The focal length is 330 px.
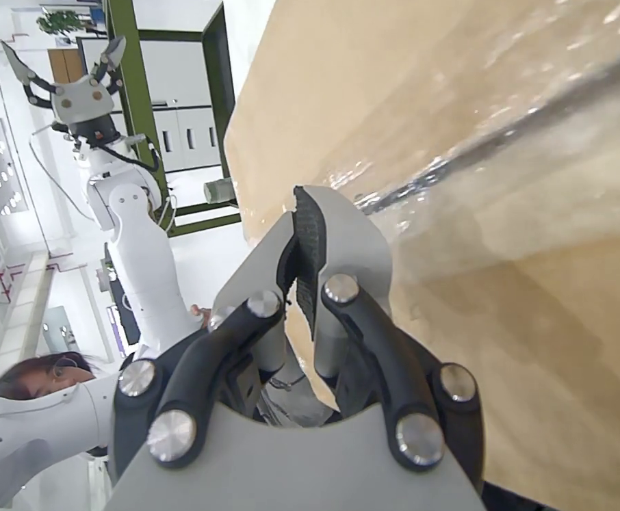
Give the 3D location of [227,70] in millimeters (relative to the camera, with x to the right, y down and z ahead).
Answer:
(-293, -632, 1034)

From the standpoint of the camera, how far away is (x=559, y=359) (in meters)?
0.097

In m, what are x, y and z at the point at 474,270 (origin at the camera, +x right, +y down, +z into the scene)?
(0.055, 0.005, 0.112)

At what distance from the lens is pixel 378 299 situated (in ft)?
0.327

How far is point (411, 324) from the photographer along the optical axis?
14.9 cm

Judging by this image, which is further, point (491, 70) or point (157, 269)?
point (157, 269)

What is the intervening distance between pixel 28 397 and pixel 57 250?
21.143 ft

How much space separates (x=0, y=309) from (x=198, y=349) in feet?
24.987

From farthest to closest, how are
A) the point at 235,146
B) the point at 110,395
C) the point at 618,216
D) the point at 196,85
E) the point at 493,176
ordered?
the point at 196,85
the point at 110,395
the point at 235,146
the point at 493,176
the point at 618,216

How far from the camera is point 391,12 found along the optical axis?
0.096 metres

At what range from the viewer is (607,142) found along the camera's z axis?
6.8 centimetres

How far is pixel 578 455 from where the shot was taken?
102mm

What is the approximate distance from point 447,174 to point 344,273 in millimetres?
49

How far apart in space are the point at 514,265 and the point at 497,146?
0.120 feet

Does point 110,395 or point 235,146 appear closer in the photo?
point 235,146

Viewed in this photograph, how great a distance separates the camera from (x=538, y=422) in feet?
0.362

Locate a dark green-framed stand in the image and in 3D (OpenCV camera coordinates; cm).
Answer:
[170, 34], at (-50.4, -78.2, 103.8)

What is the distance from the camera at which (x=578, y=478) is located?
0.341 feet
